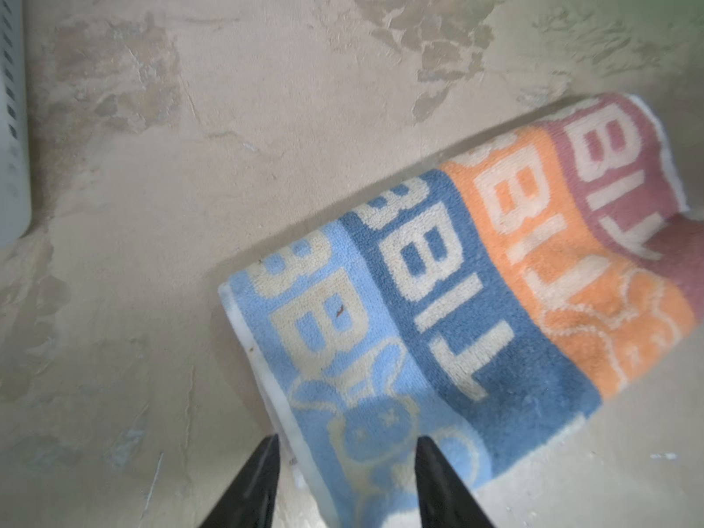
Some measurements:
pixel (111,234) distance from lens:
0.16 meters.
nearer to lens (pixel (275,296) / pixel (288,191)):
Pixel (275,296).
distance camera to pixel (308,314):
0.14 meters.
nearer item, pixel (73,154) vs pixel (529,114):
Pixel (73,154).
